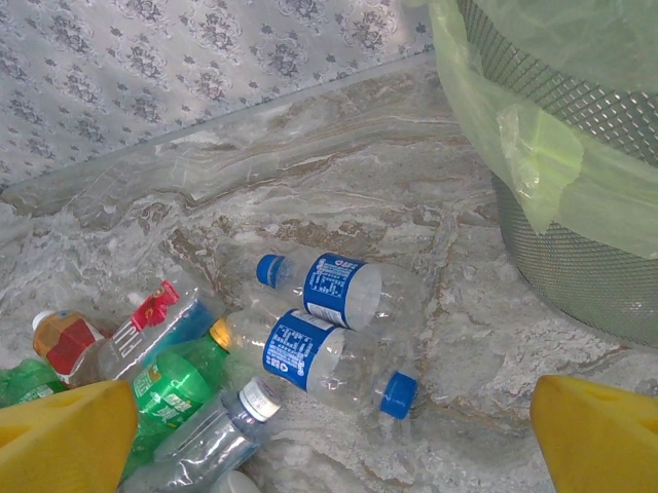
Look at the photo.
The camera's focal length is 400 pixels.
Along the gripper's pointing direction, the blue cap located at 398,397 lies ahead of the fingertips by 13.7 cm.
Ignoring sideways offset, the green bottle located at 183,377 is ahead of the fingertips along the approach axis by 18.6 cm.
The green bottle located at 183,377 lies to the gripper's left.
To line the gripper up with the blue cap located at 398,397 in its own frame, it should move 4.7 cm to the right and 14.2 cm down.
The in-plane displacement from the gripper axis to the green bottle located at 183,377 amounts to 12.3 cm to the left and 16.8 cm down.
